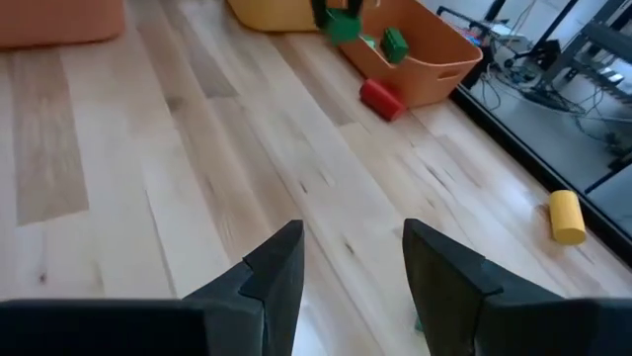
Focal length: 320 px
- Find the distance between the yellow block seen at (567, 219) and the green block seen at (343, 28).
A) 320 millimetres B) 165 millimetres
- A
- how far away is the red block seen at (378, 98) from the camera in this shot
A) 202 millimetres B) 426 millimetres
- B
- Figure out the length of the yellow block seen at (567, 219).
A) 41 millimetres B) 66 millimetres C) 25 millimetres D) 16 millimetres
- B
